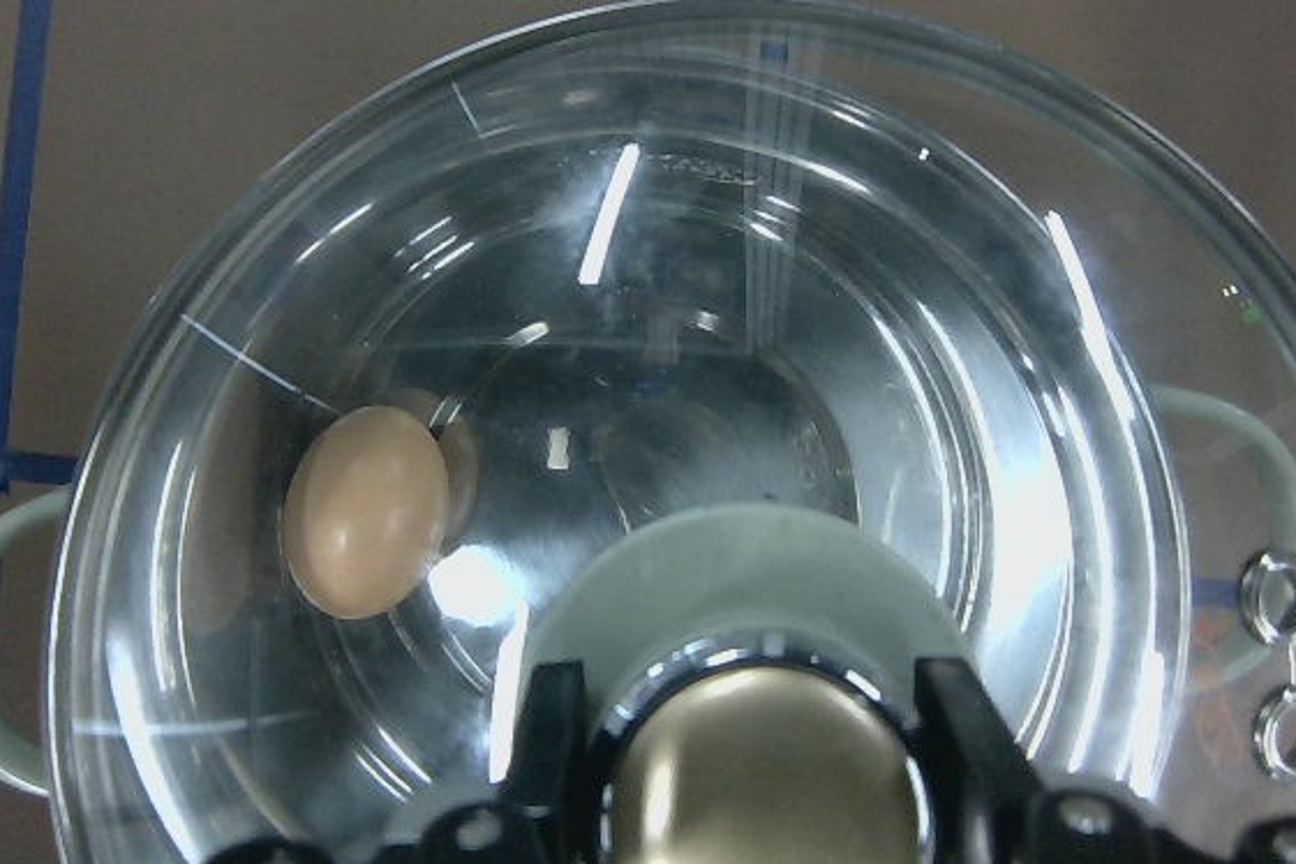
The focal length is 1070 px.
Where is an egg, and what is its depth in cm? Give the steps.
Pixel: (363, 530)
Edges: (363, 410), (363, 615)
Size in the image = 615 − 410 = 205 px
Physical size ≈ 5.5 cm
Depth = focal length × physical size ÷ size in the image = 1070 × 5.5 ÷ 205 = 28.7 cm
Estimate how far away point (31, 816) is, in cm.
36.1
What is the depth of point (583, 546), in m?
0.312
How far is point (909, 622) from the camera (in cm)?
15.8
